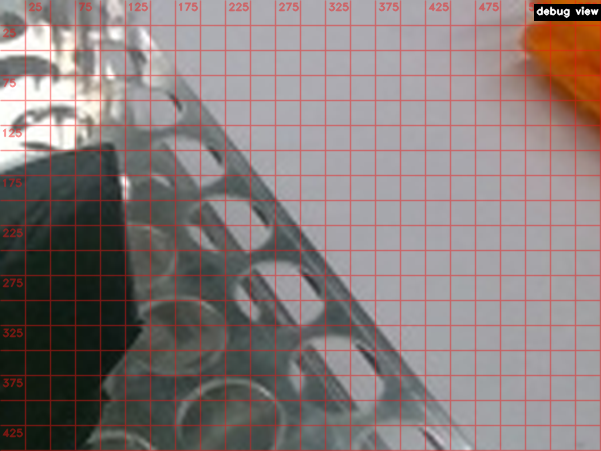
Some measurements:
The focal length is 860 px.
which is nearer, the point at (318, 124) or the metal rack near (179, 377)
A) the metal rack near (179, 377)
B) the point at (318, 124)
A
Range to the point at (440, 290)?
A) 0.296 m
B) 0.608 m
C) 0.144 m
A
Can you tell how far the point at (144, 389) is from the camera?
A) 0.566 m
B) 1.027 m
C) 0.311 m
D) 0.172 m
D
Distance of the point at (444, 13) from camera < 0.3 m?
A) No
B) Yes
A
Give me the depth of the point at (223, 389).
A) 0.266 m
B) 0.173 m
B
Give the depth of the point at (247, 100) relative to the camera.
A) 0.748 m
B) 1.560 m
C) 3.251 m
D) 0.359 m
D
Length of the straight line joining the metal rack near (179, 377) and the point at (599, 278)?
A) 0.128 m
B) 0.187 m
B
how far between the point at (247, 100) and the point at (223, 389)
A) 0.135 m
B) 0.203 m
B
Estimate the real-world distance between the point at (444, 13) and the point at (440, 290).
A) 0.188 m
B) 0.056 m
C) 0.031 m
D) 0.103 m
A
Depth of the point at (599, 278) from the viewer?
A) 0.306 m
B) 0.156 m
A
